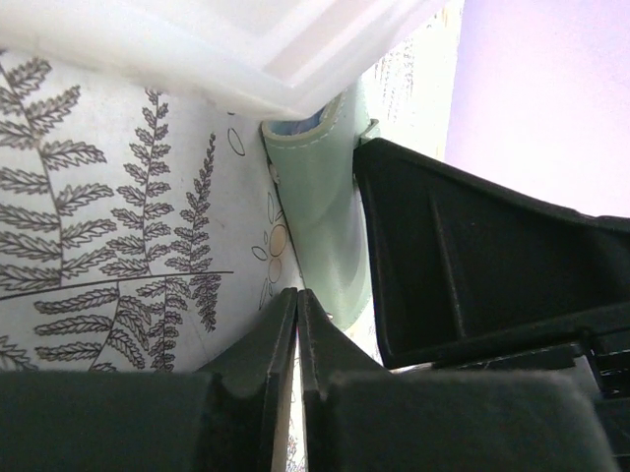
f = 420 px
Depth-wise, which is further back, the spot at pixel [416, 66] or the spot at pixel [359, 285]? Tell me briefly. Farther: the spot at pixel [416, 66]
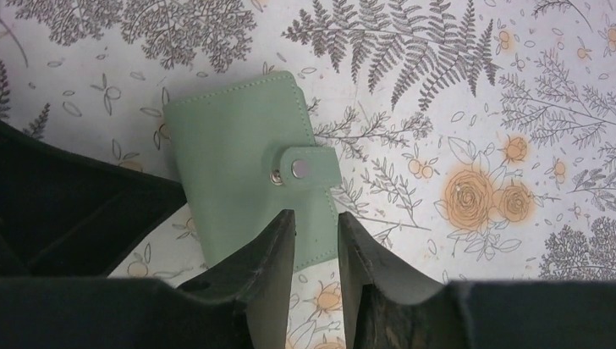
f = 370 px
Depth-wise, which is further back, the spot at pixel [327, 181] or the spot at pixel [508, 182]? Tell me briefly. Farther: the spot at pixel [508, 182]
